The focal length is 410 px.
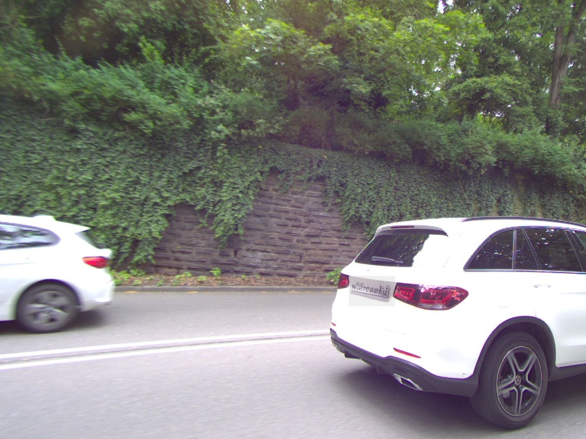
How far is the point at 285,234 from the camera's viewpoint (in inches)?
455

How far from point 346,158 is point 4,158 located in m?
8.11

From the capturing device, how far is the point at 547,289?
320 cm

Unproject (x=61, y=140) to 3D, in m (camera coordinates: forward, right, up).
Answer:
(9.79, -5.10, 1.68)

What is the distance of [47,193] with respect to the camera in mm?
9587

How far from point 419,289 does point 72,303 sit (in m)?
4.91

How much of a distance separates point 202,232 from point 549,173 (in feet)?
41.3

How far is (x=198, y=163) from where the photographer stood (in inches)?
431

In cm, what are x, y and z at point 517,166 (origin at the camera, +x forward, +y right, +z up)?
(1451, 827, 188)

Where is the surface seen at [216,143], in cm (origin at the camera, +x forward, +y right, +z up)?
(1051, -187, 180)

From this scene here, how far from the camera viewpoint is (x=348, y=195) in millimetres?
11952

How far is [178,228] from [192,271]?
1.10 m

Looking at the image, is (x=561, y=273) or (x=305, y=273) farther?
(x=561, y=273)

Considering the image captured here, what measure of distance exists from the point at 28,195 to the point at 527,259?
387 inches

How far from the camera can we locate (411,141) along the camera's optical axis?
12693 millimetres

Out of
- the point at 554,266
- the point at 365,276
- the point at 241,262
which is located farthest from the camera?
the point at 241,262

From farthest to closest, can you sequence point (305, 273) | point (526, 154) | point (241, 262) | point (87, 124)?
1. point (526, 154)
2. point (241, 262)
3. point (87, 124)
4. point (305, 273)

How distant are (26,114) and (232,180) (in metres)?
4.54

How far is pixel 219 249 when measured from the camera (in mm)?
10952

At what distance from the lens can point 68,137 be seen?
9866mm

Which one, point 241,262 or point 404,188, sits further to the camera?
point 404,188

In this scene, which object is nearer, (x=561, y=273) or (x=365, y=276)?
(x=365, y=276)

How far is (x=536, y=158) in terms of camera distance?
13933 millimetres
